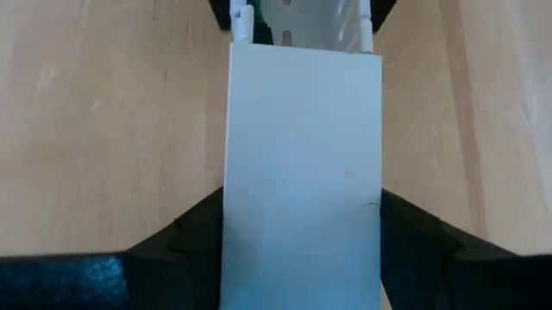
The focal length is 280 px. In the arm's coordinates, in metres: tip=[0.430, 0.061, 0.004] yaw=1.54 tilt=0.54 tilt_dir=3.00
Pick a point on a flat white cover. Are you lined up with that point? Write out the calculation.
Flat white cover: pixel (304, 129)
Spot straight below the gripper: (301, 204)
Offset right in the image: about -0.004 m
Offset up in the image: about 0.023 m
Image right, in the arm's axes = (cos(yaw), sin(yaw)) = (cos(1.54), sin(1.54)) = (0.031, 1.000)
Image up, in the arm's axes = (-sin(yaw), cos(yaw)) = (-1.000, 0.031)
Move = offset right * image right + offset up * image up = -0.004 * (0.031, 1.000) + 0.023 * (-1.000, 0.031) = (-0.023, -0.003) m
Goal = tip + move = (0.430, 0.061) + (-0.023, -0.003) = (0.407, 0.058) m
Length of the move = sqrt((-0.023)^2 + (-0.003)^2) = 0.023 m
Lined up (within 0.02 m)? 0.023 >= 0.02, so no
